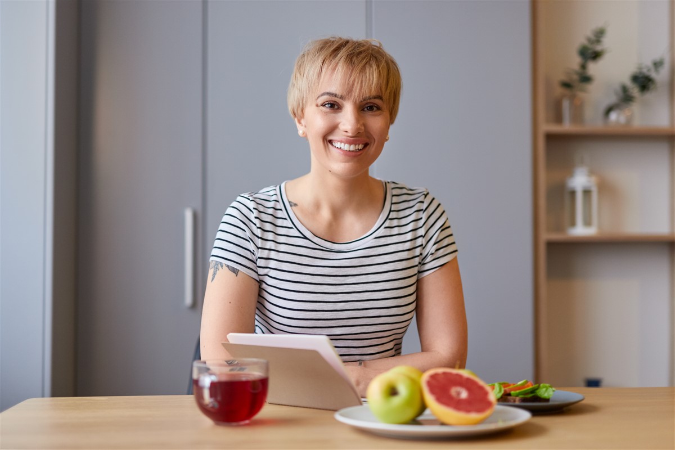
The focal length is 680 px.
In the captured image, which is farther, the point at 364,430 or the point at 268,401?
the point at 268,401

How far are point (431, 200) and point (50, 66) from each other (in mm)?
1460

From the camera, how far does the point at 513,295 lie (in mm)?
2605

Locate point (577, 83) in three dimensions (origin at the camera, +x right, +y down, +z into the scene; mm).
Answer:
(1019, -601, 2879)

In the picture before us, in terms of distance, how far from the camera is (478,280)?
2.61 metres

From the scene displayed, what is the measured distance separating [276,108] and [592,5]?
1483mm

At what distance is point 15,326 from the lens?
228 cm

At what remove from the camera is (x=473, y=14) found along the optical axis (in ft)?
8.63

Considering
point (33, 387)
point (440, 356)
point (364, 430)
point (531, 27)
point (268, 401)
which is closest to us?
point (364, 430)

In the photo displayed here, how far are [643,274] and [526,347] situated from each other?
753mm

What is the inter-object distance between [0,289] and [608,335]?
2.41 metres

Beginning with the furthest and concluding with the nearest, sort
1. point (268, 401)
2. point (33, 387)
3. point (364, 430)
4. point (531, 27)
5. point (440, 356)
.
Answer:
1. point (531, 27)
2. point (33, 387)
3. point (440, 356)
4. point (268, 401)
5. point (364, 430)

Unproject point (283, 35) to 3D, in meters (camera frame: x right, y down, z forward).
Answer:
(-0.21, -0.73, 2.61)

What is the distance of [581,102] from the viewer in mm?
2891

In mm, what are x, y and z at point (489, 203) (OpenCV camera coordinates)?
(587, -81, 2615)

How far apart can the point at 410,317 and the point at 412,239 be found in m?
0.18

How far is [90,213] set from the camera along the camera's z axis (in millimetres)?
2525

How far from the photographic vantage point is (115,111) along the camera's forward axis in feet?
8.34

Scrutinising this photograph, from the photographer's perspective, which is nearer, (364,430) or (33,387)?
(364,430)

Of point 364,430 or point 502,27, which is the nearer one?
point 364,430

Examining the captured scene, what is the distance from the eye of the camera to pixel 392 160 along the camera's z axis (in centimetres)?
262

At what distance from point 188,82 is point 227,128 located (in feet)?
0.75

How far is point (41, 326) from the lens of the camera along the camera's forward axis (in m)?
2.29
